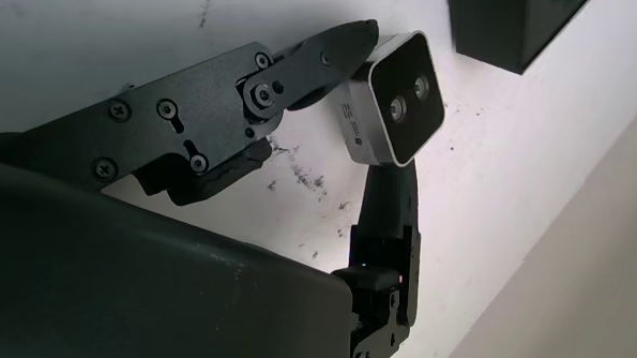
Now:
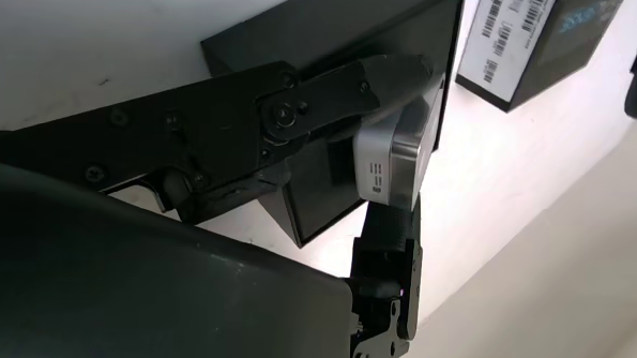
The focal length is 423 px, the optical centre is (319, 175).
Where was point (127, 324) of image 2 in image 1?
on the gripper
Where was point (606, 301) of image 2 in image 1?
out of view
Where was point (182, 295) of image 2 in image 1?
on the gripper
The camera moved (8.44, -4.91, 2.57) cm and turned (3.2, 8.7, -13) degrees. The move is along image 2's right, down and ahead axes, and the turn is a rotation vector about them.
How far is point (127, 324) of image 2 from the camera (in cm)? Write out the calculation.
Same point in image 1: it moves with the camera, so can't triangulate
Depth by eye ≈ 5.6 cm
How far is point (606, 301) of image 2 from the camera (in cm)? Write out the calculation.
Same point in image 1: out of view, so can't triangulate
Depth by eye ≈ 67.2 cm
